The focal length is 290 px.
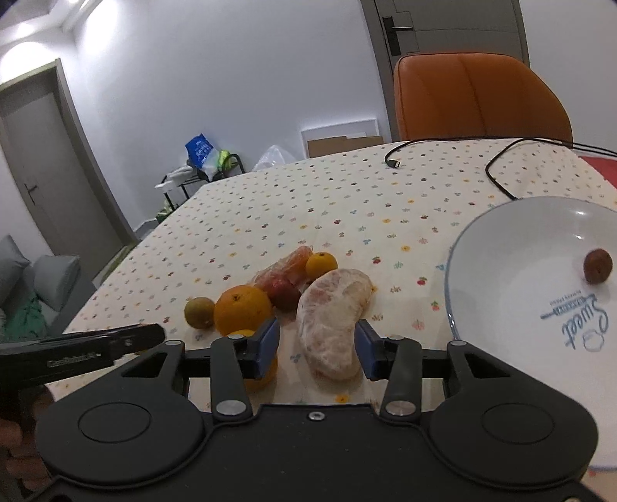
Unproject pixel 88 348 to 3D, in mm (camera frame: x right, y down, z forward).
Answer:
(-123, 53, 119)

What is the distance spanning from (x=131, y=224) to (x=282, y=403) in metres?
2.882

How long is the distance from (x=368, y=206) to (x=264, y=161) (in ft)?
4.662

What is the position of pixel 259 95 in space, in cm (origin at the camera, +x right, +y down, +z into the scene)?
(-29.8, -93.8, 155.1)

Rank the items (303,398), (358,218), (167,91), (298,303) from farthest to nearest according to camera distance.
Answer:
(167,91) → (358,218) → (298,303) → (303,398)

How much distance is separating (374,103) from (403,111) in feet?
3.751

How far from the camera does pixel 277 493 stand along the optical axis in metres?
0.034

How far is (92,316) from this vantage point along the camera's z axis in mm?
285

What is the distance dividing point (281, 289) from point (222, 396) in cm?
14.5

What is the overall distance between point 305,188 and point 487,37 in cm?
151.4

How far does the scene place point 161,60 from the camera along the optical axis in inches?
58.67

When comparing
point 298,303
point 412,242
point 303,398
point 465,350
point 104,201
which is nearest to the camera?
point 465,350

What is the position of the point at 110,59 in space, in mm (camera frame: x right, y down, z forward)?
(-1600, -1533, 1510)

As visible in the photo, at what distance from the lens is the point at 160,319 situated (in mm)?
247

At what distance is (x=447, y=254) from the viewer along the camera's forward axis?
21.0cm

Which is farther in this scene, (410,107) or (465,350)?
(410,107)

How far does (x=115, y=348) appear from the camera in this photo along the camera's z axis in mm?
137

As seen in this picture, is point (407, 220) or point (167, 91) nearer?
point (407, 220)

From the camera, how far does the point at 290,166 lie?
49.1 centimetres

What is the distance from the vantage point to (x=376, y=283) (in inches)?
8.28

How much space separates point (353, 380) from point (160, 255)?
313 millimetres

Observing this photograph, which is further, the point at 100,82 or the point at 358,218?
the point at 100,82

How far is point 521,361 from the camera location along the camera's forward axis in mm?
119
